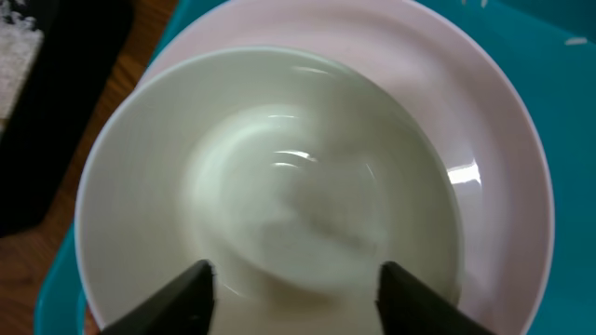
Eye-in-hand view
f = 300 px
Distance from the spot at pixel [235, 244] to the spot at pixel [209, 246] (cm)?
1.2 centimetres
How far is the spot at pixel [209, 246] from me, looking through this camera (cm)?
14.6 centimetres
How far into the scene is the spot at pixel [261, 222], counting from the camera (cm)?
14.3 centimetres
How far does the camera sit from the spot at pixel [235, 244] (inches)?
5.8 inches
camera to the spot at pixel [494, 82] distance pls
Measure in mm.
105 millimetres
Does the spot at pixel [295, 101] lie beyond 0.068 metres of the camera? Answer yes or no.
yes
